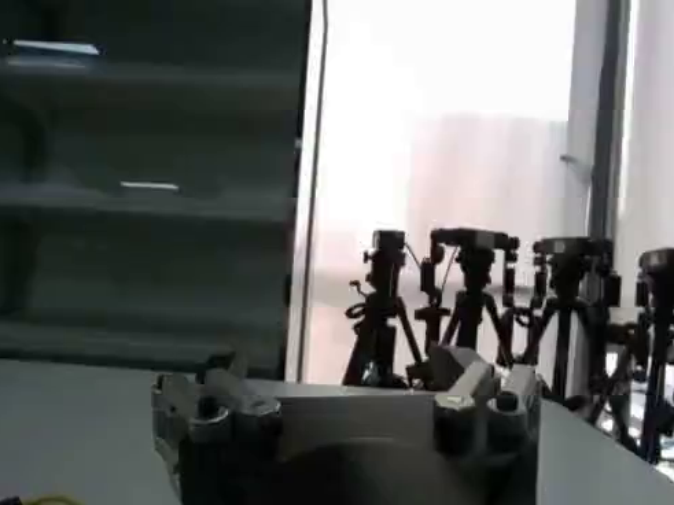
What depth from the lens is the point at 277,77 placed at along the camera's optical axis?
118.0cm

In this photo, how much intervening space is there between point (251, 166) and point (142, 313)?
598mm

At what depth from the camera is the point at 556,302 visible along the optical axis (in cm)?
130.8

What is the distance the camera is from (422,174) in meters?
1.66

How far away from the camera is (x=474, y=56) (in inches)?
66.13

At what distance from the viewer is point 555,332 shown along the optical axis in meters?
1.36

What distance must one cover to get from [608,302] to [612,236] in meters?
0.63

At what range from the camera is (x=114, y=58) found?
1518 mm

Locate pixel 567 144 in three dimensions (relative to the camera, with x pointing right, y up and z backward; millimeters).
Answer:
(854, 399, -1695)

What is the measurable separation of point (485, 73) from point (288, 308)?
121.9 cm

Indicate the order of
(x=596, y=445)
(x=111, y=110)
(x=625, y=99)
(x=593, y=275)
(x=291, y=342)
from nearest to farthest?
(x=596, y=445), (x=291, y=342), (x=593, y=275), (x=111, y=110), (x=625, y=99)

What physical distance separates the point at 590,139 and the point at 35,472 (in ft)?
6.21

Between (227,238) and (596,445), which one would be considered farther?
(227,238)

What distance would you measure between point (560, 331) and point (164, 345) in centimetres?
107.1

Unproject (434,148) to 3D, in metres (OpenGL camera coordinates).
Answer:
(0.353, 0.376, -1.667)

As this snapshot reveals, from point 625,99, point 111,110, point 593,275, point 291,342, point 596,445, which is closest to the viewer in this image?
point 596,445

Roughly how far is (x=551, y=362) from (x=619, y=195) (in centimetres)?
70.6

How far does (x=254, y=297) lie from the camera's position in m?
1.46

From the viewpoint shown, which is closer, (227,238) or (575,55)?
(227,238)

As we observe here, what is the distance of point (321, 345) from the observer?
61.59 inches

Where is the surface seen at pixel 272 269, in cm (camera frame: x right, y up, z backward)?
(-20.9, -5.6, -146.6)

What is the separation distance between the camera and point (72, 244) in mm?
1469

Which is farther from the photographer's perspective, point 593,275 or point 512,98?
point 512,98
